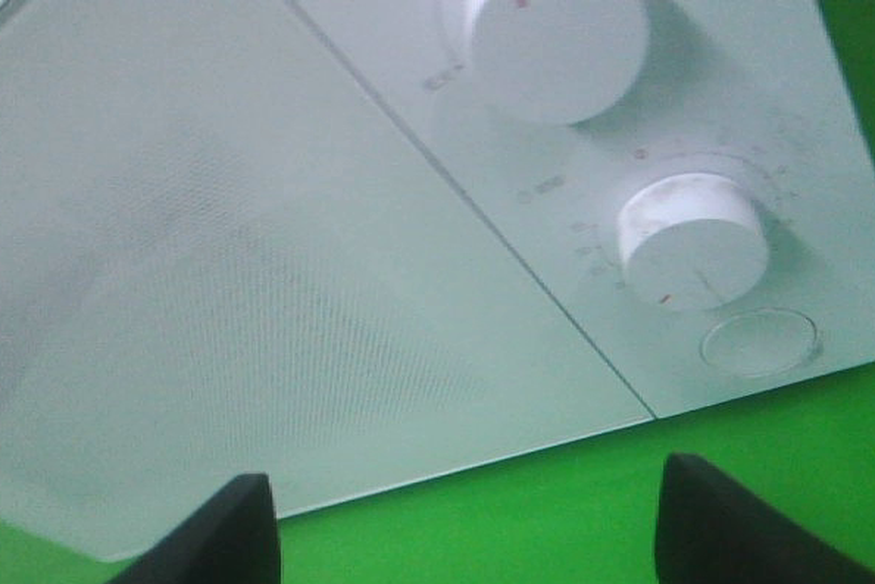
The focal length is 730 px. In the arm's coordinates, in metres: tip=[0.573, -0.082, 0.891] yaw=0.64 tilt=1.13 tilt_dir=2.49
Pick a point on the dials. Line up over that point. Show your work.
Dials: pixel (694, 240)
Where the gripper would land: below the picture
Offset right in the picture ≈ 0.047 m
Offset up in the picture ≈ 0.083 m
Picture right, in the arm's axes = (cos(yaw), sin(yaw)) = (cos(0.64), sin(0.64)) = (0.802, 0.597)
Picture up, in the arm's axes = (-sin(yaw), cos(yaw)) = (-0.597, 0.802)
Move = offset right * picture right + offset up * picture up = 0.047 * (0.802, 0.597) + 0.083 * (-0.597, 0.802) = (-0.012, 0.095) m
Target = tip + move = (0.573, -0.082) + (-0.012, 0.095) = (0.561, 0.013) m
Distance to move = sqrt((-0.012)^2 + 0.095^2) = 0.096 m
Lined up already (within 0.02 m)? 0.096 >= 0.02, so no
